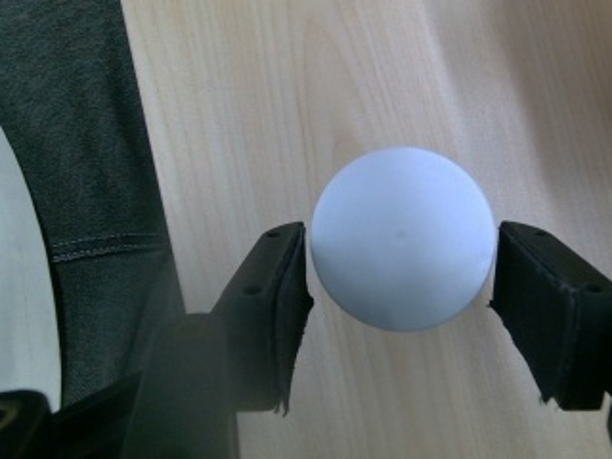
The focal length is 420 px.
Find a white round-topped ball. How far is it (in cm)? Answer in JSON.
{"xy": [402, 222], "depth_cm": 8.2}
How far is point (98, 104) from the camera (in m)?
0.231
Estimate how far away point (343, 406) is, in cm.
14.8
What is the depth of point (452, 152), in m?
0.144
